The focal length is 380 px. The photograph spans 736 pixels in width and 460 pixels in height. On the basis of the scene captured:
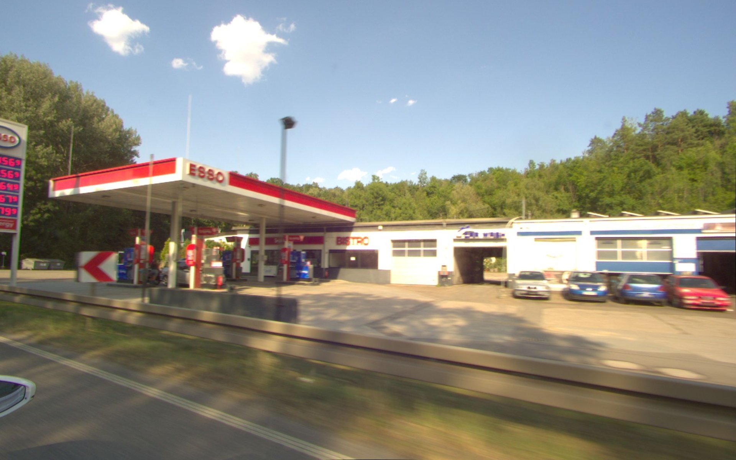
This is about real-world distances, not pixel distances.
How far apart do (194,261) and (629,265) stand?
78.2 feet

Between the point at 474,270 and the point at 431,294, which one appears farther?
the point at 474,270

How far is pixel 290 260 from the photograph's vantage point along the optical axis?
25655 mm

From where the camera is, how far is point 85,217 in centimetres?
6383

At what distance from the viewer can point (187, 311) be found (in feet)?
34.5

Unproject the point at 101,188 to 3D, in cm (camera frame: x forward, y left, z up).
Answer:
(1794, 1275, 221)

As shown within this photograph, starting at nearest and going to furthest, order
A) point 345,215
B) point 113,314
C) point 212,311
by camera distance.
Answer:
point 113,314 < point 212,311 < point 345,215

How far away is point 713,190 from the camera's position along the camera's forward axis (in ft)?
198

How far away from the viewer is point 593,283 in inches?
715

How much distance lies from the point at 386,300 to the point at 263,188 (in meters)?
8.56

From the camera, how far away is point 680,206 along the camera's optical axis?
62.5 meters

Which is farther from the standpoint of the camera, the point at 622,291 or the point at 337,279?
the point at 337,279

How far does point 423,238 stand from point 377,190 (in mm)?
46421

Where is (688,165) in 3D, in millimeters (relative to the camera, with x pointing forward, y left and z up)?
(72178, -61338, 13240)

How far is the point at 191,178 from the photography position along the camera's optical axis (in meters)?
15.8

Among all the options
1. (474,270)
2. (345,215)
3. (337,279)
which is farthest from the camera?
(474,270)

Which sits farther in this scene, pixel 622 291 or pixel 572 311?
pixel 622 291

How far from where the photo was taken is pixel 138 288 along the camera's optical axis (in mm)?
19915

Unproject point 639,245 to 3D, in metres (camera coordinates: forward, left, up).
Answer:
(21.33, -15.38, -0.49)

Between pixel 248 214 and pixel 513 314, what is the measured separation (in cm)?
1812

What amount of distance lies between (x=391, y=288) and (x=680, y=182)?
2627 inches

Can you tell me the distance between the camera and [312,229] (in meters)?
30.8

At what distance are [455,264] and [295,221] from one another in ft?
42.1
